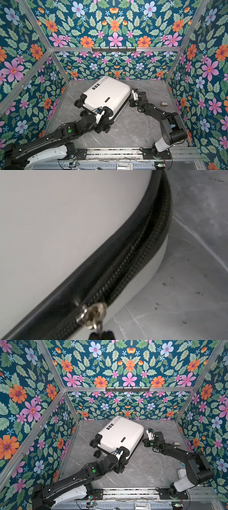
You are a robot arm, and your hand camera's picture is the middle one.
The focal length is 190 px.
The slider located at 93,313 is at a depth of 0.085 m.
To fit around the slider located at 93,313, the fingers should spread 0.011 m.
